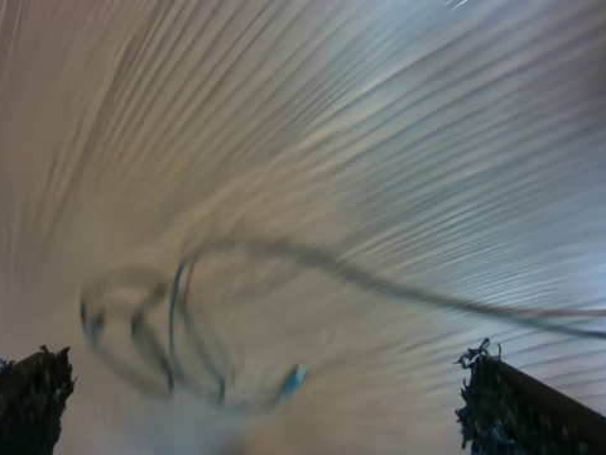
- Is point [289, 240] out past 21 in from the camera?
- no
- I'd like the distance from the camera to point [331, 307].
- approximately 12.3 in
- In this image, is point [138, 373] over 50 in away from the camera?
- no
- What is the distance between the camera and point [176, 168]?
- approximately 12.3 in
